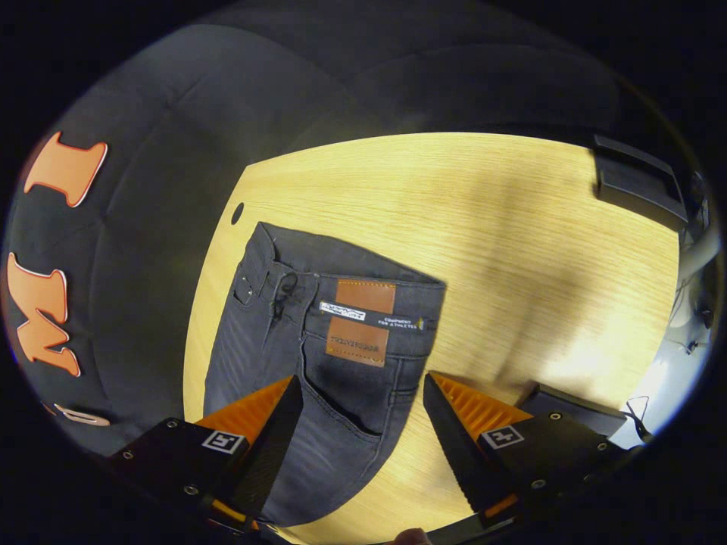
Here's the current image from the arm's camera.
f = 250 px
Find the distance between the pale wood-grain bench at (514, 226) and the camera. Measure in millimeters.

Somewhere near 130 millimeters.

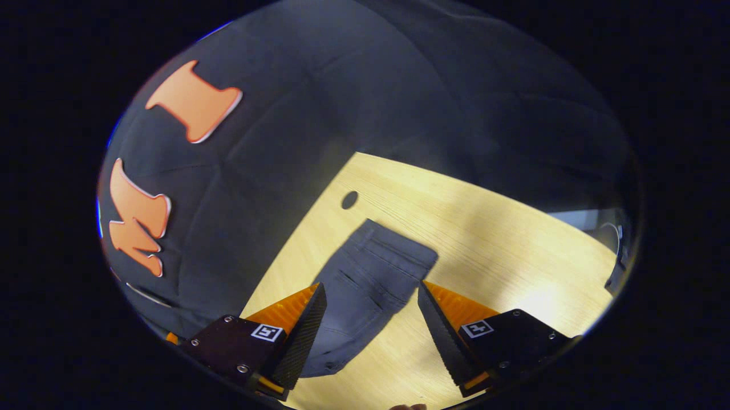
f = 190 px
Find the distance between the jeans at (370, 279) and the camera. Measure in millimeters.

Somewhere near 275 millimeters.

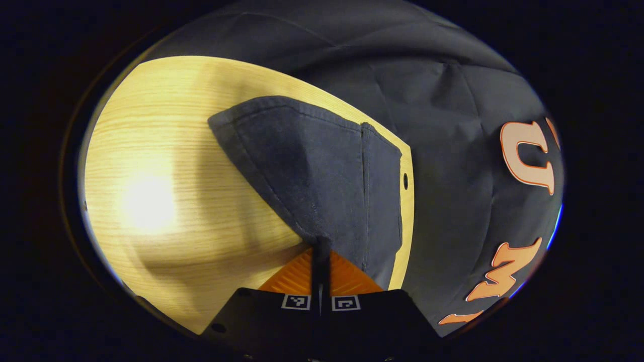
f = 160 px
Find the distance between the surface at (403, 164) and the camera. Measure in millimeters.

Somewhere near 457 millimeters.

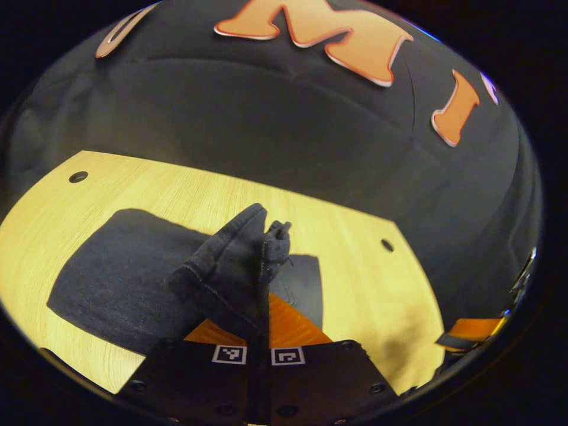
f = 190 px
Find the distance between the black cloth wall at (266, 136) and the camera. Measure in millimeters.

Somewhere near 388 millimeters.

